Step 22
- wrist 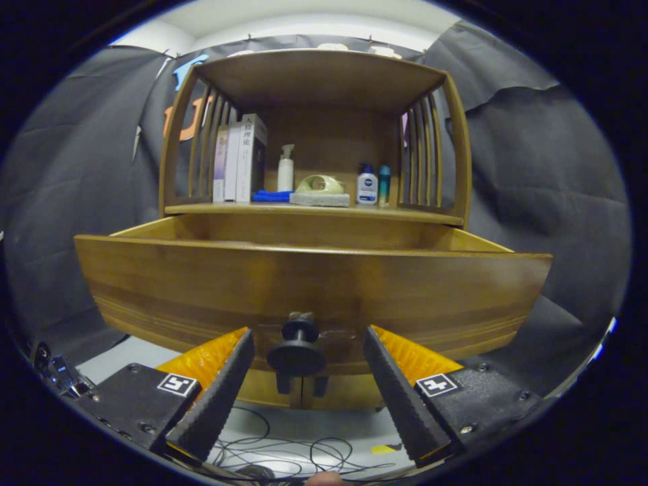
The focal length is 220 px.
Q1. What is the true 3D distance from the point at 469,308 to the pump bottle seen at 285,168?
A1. roughly 0.582 m

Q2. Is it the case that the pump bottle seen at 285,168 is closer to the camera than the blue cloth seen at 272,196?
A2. nope

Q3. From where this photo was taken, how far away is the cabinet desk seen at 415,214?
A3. roughly 0.335 m

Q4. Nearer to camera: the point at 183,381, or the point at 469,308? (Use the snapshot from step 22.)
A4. the point at 183,381

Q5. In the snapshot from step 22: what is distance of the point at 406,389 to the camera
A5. roughly 0.065 m

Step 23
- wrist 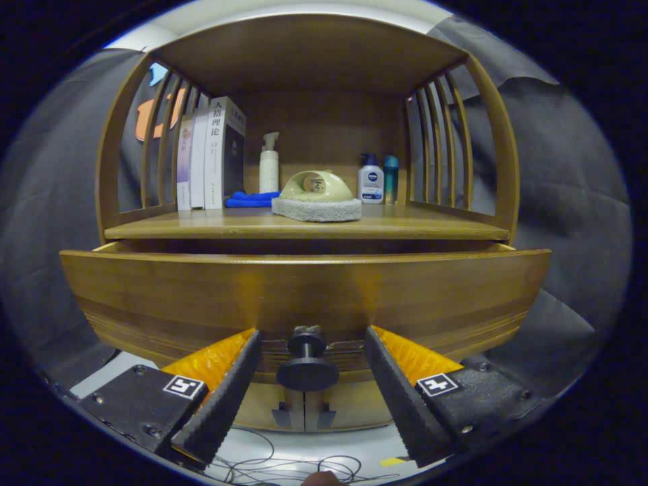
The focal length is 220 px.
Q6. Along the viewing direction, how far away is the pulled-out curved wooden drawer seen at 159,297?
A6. roughly 0.125 m

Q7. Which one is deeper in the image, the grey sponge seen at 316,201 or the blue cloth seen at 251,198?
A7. the blue cloth

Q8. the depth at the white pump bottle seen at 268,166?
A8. roughly 0.450 m

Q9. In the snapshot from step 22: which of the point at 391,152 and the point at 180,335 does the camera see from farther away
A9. the point at 391,152

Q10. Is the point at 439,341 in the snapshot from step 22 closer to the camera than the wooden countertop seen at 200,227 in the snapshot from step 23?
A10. yep

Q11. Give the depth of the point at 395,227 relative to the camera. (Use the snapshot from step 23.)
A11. roughly 0.195 m

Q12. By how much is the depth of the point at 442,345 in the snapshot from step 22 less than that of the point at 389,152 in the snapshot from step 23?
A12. 0.345 m

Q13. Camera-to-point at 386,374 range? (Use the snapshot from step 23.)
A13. roughly 0.091 m

